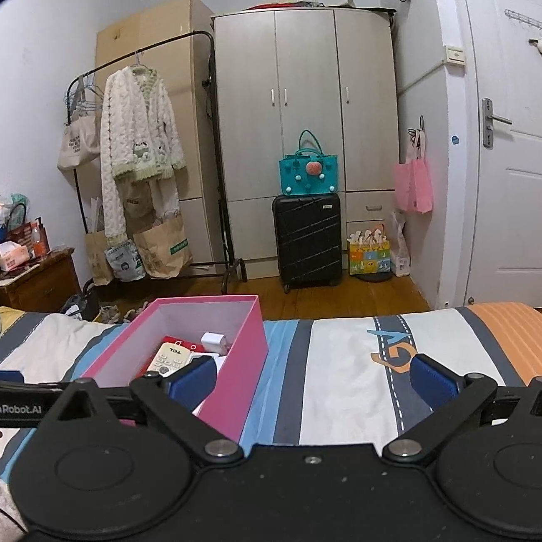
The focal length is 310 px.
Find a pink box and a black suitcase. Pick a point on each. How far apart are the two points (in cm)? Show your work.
Pink box: pixel (185, 319), depth ≈ 52.9 cm
Black suitcase: pixel (308, 222), depth ≈ 165.3 cm
Gap across the image ≈ 46.4 cm
Depth gap = 165.3 − 52.9 = 112.4 cm
Straight-line distance = √(gap across the image² + depth gap²) = √(46.4² + 112.4²) = 121.6 cm
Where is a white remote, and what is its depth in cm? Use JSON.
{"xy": [171, 356], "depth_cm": 47.6}
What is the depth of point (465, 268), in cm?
137.6
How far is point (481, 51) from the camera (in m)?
0.937
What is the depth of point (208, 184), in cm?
182.0
